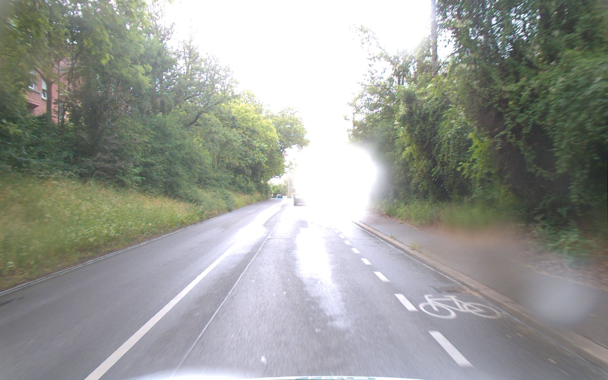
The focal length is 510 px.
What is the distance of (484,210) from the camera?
15.4 m

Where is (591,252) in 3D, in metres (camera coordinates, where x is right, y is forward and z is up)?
(4.72, 8.54, -1.05)

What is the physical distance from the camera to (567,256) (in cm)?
885

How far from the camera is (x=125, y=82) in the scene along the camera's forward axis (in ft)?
84.4

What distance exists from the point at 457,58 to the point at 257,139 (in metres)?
55.4

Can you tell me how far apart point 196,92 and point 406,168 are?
1729 cm

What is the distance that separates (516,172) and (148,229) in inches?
497

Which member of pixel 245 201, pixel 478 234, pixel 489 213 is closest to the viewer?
pixel 478 234

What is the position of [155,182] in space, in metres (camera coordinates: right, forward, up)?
(-7.71, 25.64, 0.23)

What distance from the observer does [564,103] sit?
9203mm

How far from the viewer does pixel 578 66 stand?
9119 mm

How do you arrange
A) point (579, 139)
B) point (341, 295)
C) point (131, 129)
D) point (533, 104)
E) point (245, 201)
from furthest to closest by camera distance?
point (245, 201) → point (131, 129) → point (533, 104) → point (579, 139) → point (341, 295)

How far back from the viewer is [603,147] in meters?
9.17

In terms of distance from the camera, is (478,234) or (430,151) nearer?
(478,234)

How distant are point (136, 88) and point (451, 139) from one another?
52.8 ft

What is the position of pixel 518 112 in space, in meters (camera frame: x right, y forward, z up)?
(4.18, 10.18, 1.41)

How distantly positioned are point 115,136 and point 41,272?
11800 millimetres

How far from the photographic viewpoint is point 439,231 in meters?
16.1

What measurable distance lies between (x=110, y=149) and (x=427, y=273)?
15573 millimetres

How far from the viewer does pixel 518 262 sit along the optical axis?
949 cm

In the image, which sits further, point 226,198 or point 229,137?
point 229,137

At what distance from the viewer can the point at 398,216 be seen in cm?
2327
